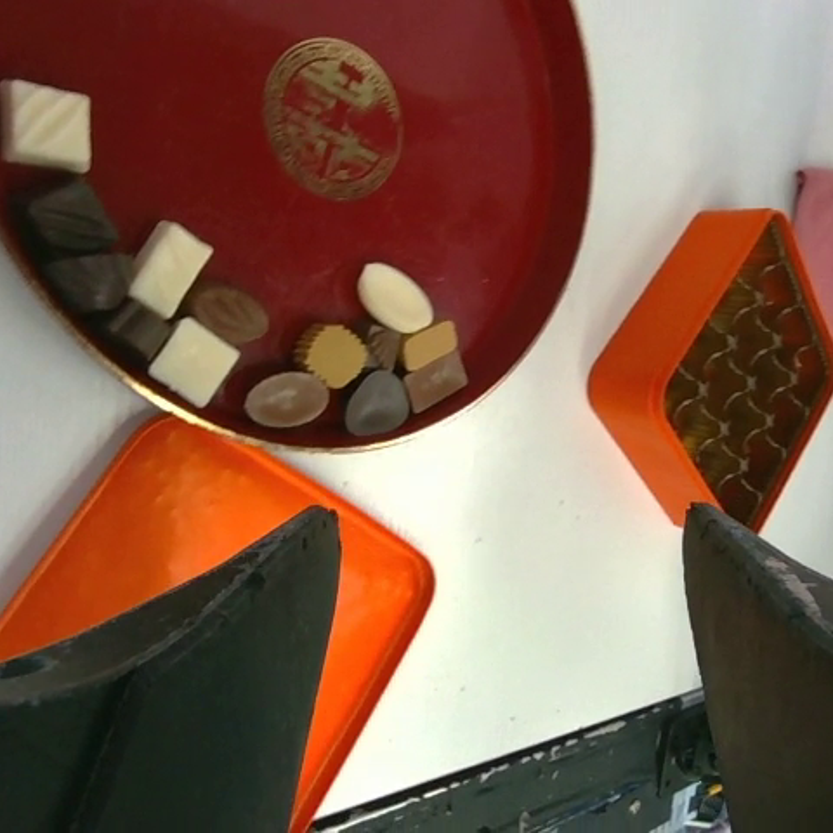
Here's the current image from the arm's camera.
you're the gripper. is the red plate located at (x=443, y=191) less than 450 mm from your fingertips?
Yes.
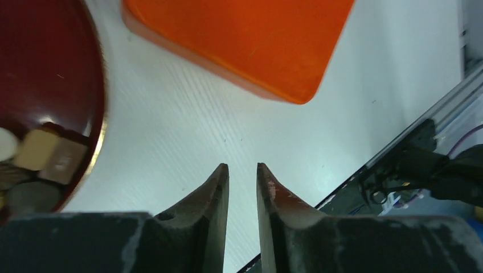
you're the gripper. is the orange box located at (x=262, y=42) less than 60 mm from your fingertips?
No.
